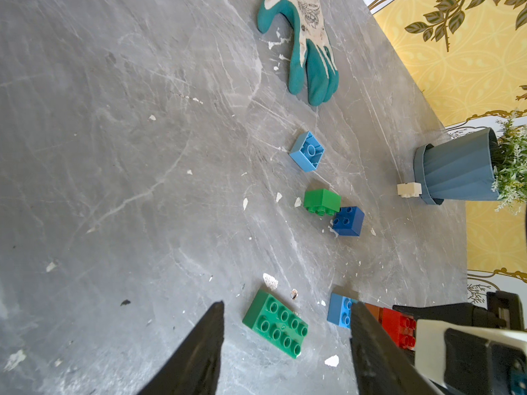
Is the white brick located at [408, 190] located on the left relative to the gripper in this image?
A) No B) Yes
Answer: A
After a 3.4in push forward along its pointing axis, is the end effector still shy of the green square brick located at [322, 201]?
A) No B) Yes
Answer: B
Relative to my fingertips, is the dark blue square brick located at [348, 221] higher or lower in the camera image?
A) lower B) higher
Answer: B
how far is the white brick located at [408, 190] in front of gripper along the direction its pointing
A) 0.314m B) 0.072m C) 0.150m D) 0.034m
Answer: A
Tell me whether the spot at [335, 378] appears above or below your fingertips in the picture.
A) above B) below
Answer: B
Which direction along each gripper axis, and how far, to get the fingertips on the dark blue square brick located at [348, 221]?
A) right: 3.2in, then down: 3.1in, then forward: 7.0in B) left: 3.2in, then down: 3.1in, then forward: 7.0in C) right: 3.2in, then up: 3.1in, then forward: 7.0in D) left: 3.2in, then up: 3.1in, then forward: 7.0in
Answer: A
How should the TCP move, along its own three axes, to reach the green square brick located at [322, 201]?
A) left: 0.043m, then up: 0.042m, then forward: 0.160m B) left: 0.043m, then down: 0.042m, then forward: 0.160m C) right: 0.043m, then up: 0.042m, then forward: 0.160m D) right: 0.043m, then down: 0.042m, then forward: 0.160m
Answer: D
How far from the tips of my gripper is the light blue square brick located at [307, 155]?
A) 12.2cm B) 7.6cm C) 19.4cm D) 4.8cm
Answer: C
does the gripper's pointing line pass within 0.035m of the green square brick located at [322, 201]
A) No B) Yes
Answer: A
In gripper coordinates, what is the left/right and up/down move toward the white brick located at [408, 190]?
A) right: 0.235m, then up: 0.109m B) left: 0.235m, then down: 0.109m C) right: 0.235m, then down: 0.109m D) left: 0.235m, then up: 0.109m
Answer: C
